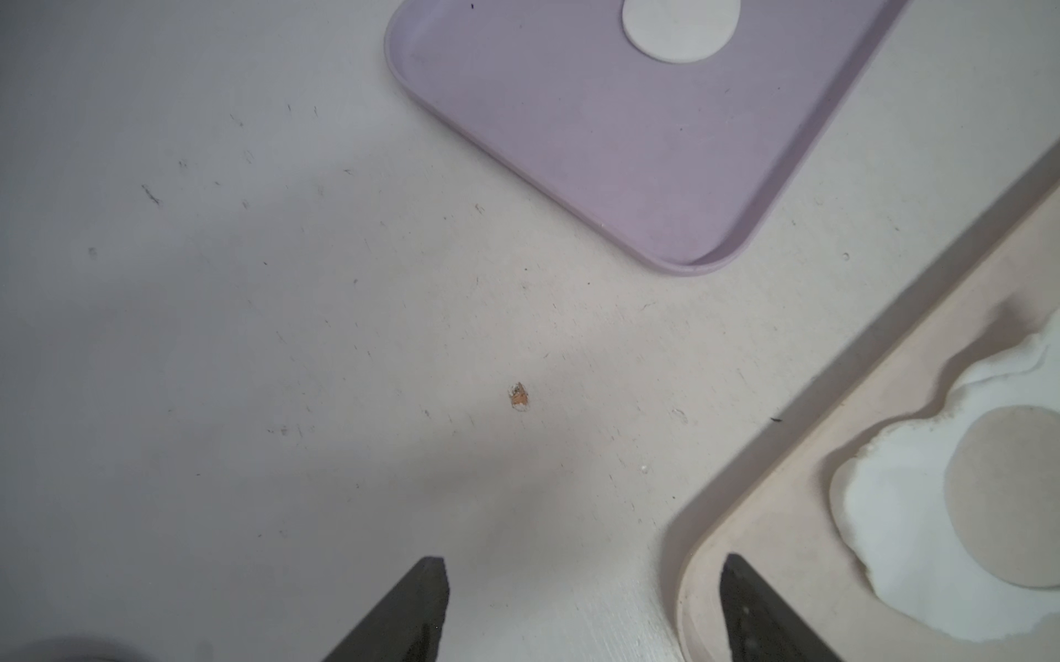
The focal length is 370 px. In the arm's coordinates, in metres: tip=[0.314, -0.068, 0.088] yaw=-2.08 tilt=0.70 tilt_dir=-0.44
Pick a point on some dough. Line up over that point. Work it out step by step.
Dough: pixel (894, 516)
Going straight down, the gripper lands at: (550, 500)
Gap right in the picture ≈ 0.142 m
Gap up in the picture ≈ -0.003 m
Picture right, in the arm's axes = (cos(yaw), sin(yaw)) = (cos(-2.08), sin(-2.08)) = (-0.487, -0.873)
Picture up, in the arm's axes = (-sin(yaw), cos(yaw)) = (0.873, -0.487)
Move = gap right × picture right + gap up × picture up = 0.142 × (-0.487, -0.873) + (-0.003) × (0.873, -0.487) = (-0.072, -0.123) m
Goal = tip + move = (0.314, -0.068) + (-0.072, -0.123) = (0.242, -0.191) m
Length of the move = √((-0.072)² + (-0.123)²) = 0.143 m
Lined up to begin with (within 0.02 m)? 0.143 ≥ 0.02, so no
